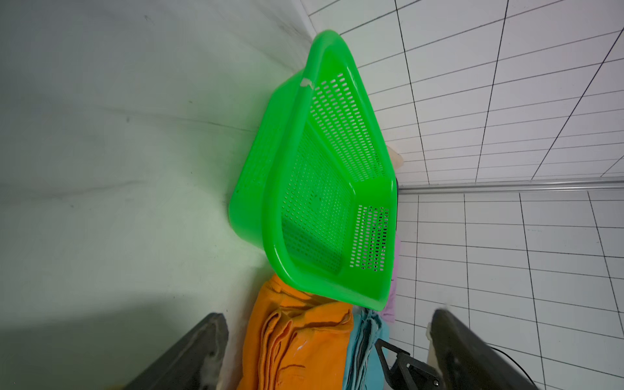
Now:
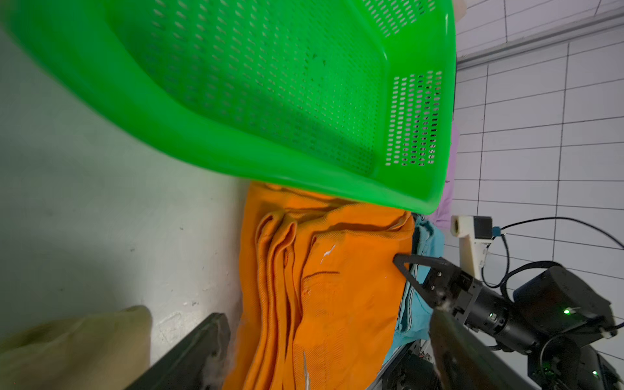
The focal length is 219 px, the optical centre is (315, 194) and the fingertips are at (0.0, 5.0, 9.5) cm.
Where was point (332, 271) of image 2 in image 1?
[300, 365]
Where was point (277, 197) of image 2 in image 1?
[278, 298]
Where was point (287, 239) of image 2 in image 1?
[284, 333]
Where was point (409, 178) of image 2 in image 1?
[365, 280]
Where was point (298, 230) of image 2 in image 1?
[291, 326]
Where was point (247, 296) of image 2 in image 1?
[246, 378]
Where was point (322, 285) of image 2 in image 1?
[292, 377]
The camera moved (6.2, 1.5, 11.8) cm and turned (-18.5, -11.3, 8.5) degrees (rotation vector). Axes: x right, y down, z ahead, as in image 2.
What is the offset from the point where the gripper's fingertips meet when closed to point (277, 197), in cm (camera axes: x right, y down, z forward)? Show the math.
In image 1: (278, 298)
Lens distortion: small
With the camera's turn undone = (278, 298) rotated by (18.5, 11.3, -8.5) degrees = (332, 221)
Disparity in x = 332 - 277 = 55 px
Pixels from centre = 332 - 315 = 17 px
Depth = (focal length * move right - pixels from centre * move ahead) / disparity = (219 * 6.2 - 17 * 11.8) / 55 = (1357.8 - 200.6) / 55 = 1157.2 / 55 = 21.0 cm
Right of the camera = (x - centre x) * depth / focal length = (277 - 315) * 21.0 / 219 = -3.6 cm
Down from the camera = (y - centre y) * depth / focal length = (197 - 194) * 21.0 / 219 = 0.3 cm
Offset = (right, down, depth) - fingertips = (-3.6, 0.3, 21.0) - (0.0, 5.0, 9.5) = (-3.6, -4.7, 11.5) cm
Would closing now pinch that exact spot? no
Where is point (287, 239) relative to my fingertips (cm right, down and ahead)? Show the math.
In image 1: (284, 333)
Lens distortion: small
With the camera's turn undone = (284, 333) rotated by (18.5, 11.3, -8.5) degrees = (342, 248)
Disparity in x = 342 - 287 = 55 px
Pixels from centre = 342 - 315 = 27 px
Depth = (focal length * move right - pixels from centre * move ahead) / disparity = (219 * 6.2 - 27 * 11.8) / 55 = (1357.8 - 318.6) / 55 = 1039.2 / 55 = 18.9 cm
Right of the camera: about -2.5 cm
Down from the camera: about 3.7 cm
Offset = (right, down, depth) - fingertips = (-2.5, 3.7, 18.9) - (0.0, 5.0, 9.5) = (-2.5, -1.3, 9.4) cm
Would closing now pinch that exact spot? no
